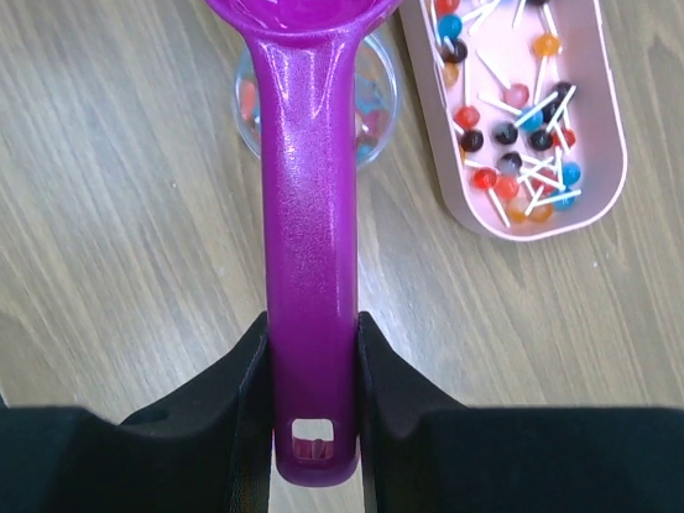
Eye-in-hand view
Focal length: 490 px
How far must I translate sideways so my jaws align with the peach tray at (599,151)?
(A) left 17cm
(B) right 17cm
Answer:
B
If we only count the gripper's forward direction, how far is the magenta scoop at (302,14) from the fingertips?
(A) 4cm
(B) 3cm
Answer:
B
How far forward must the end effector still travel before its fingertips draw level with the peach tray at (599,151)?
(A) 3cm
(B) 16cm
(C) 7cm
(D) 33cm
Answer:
B
